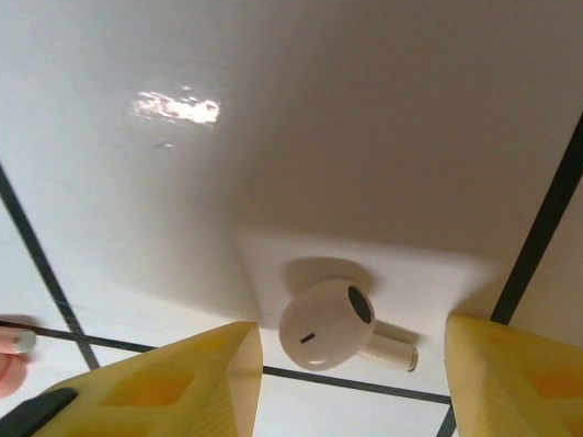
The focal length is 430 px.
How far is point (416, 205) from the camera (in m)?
0.073
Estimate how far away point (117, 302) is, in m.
0.101
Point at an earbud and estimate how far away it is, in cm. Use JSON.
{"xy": [327, 325], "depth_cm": 8.2}
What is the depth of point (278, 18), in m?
0.057
